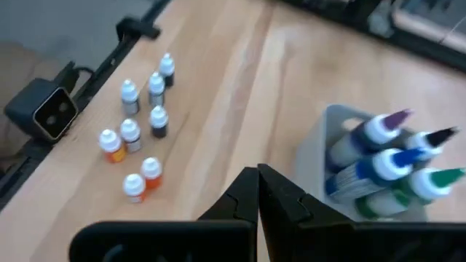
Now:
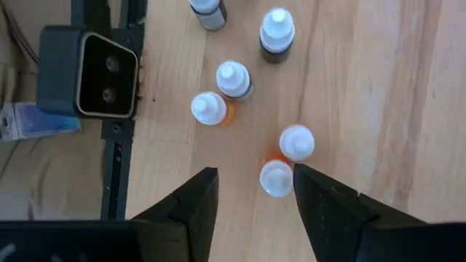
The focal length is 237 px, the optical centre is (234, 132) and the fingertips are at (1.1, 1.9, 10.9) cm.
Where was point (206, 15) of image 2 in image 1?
[128, 104]
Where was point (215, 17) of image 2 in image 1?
[132, 107]
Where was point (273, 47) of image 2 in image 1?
[155, 124]
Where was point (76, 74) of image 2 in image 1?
[43, 100]
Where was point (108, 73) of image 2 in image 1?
[58, 110]
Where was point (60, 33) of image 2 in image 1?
[45, 82]
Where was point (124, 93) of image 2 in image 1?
[60, 124]
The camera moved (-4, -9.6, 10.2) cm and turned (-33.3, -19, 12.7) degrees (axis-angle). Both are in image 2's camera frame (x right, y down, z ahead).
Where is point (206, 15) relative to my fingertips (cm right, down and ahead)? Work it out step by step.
In image 1: (128, 104)
Lens distortion: small
Without the rotation = (128, 104) rotated by (33.3, 19, -12.7) degrees = (179, -32)
Shift in y = -32 - 15 = -47 px
Pixels from centre = -32 - 132 = -164 px
Depth = (focal length · move down - pixels from centre · move ahead) / shift = (237 · (-9.6) - (-164) · 10.2) / (-47) = (-2275.2 - (-1672.8)) / (-47) = -602.4 / (-47) = 12.8 cm
Right of the camera = (x - centre x) · depth / focal length = (206 - 234) · 12.8 / 237 = -1.5 cm
Down from the camera = (y - centre y) · depth / focal length = (15 - 132) · 12.8 / 237 = -6.3 cm
Offset = (right, down, depth) - fingertips = (-1.5, -6.3, 12.8) - (1.1, 1.9, 10.9) = (-2.6, -8.2, 1.9) cm
Between the fingers? no
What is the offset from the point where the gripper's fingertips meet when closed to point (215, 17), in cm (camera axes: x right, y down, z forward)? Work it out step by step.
In image 1: (132, 107)
Lens distortion: small
Without the rotation = (132, 107) rotated by (33.3, 19, -12.7) degrees = (185, -30)
Shift in y = -30 - 17 = -47 px
Pixels from centre = -30 - 132 = -162 px
Depth = (focal length · move down - pixels from centre · move ahead) / shift = (237 · (-9.6) - (-162) · 10.2) / (-47) = (-2275.2 - (-1652.4)) / (-47) = -622.8 / (-47) = 13.3 cm
Right of the camera = (x - centre x) · depth / focal length = (215 - 234) · 13.3 / 237 = -1.1 cm
Down from the camera = (y - centre y) · depth / focal length = (17 - 132) · 13.3 / 237 = -6.5 cm
Offset = (right, down, depth) - fingertips = (-1.1, -6.5, 13.3) - (1.1, 1.9, 10.9) = (-2.2, -8.4, 2.4) cm
Between the fingers? no
